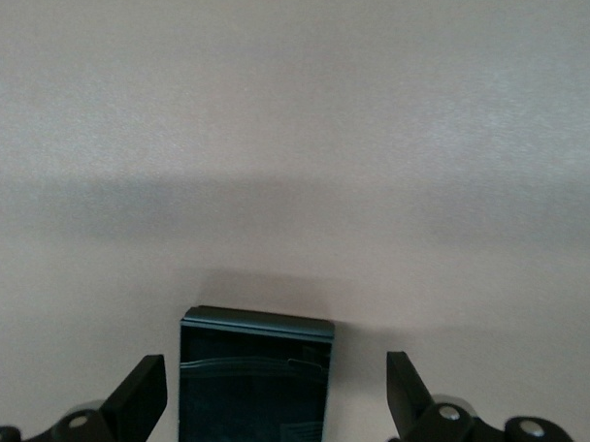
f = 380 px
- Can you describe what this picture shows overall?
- A plain, pale greyish surface fills most of the view, with soft shadows and a faint sheen across it. A dark, glossy, box-like object sits at the bottom, between two black gripper fingers that reach in from the lower corners.
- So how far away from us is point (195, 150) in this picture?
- 17 cm
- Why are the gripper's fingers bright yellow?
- They aren't yellow; the gripper's fingers are black.
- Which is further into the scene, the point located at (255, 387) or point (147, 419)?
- the point located at (255, 387)
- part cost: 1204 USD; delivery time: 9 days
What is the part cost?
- 1204 USD
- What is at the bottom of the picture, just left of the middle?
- It is a dark, shiny, rectangular object with a flat edge along its top.
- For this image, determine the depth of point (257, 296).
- 18 cm
